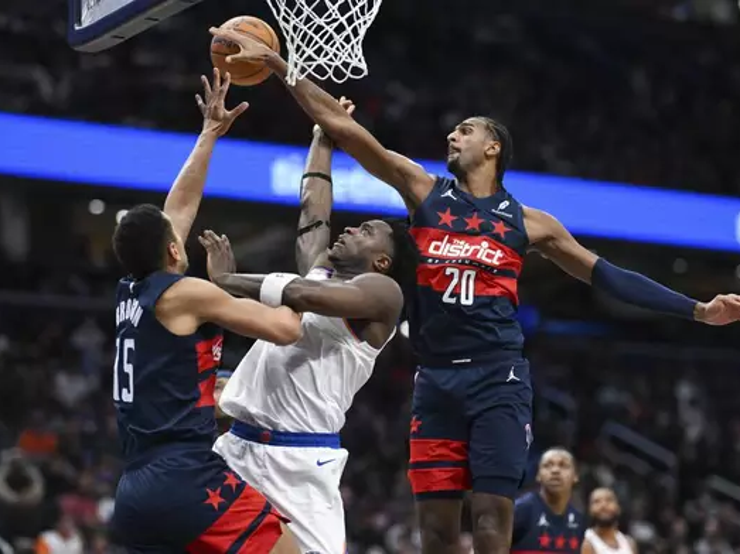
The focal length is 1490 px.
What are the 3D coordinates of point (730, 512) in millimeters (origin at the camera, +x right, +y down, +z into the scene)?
(4638, 3028, 19098)

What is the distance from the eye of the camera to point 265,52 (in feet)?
21.3

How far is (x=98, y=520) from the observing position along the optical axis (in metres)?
13.6

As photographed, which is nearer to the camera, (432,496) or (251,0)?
(432,496)

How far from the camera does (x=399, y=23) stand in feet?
76.2

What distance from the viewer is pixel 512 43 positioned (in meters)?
24.3

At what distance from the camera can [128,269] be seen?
5283mm

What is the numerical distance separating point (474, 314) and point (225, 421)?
5.55ft

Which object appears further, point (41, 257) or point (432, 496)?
point (41, 257)

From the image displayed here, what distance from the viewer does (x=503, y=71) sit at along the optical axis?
22901 millimetres

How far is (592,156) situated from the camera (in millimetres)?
21164

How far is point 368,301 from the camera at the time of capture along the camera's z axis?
5.66 m

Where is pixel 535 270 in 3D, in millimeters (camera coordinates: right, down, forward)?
(2824, -109, 25353)

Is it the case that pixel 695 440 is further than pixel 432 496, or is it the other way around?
pixel 695 440

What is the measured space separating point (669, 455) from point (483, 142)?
14.0 metres

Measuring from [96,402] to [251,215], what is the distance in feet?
9.18

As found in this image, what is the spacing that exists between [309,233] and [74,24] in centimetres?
159

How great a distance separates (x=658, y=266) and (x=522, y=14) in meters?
4.71

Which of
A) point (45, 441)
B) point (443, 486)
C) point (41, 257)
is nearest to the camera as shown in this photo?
point (443, 486)

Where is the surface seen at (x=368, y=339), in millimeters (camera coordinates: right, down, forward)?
(-6, 270, 6367)

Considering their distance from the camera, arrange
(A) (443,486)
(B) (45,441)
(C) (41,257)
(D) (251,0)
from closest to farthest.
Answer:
(A) (443,486) < (B) (45,441) < (C) (41,257) < (D) (251,0)

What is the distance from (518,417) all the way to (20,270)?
12.6 metres

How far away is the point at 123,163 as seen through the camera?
1641 centimetres
